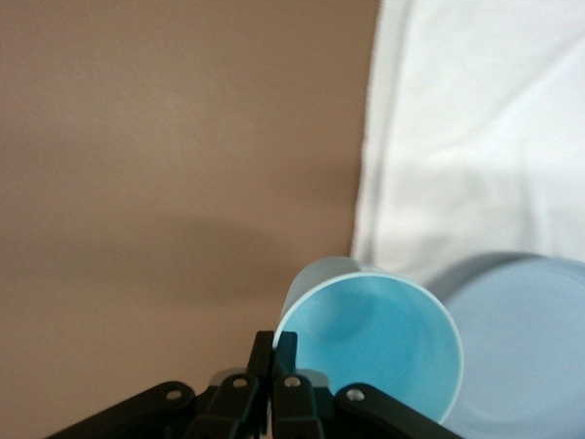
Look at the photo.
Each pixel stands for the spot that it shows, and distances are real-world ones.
Q: distance the spot at (205, 421) and the spot at (296, 36)
A: Roughly 10.4 inches
Q: How far into the scene is the spot at (274, 326), counting from the camera?
A: Roughly 12.4 inches
Q: Tell me if the spot at (205, 421) is farther away than the spot at (296, 36).
A: No
Q: what is distance of the spot at (583, 249) to the camera
A: Roughly 12.2 inches
Q: The spot at (563, 72) from the spot at (269, 265), distance?
A: Roughly 10.7 inches
